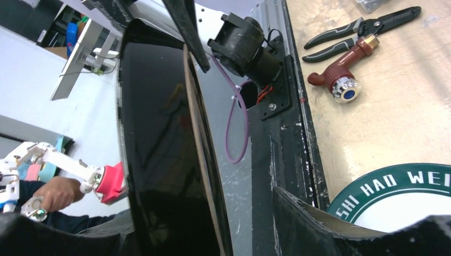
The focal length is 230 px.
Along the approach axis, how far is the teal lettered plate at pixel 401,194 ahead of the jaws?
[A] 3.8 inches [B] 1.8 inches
B
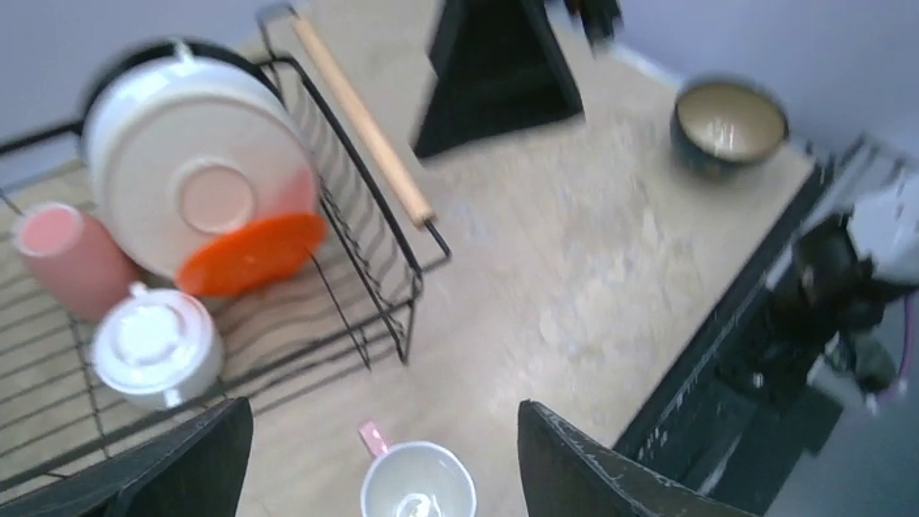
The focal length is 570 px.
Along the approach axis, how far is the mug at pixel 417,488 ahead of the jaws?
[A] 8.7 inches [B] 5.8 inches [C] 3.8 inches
B
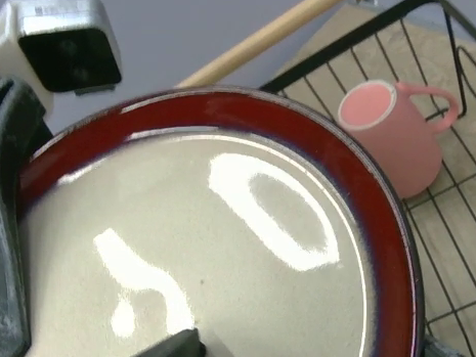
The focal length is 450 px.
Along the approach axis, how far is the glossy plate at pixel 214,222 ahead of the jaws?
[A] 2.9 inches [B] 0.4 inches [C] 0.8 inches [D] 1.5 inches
D
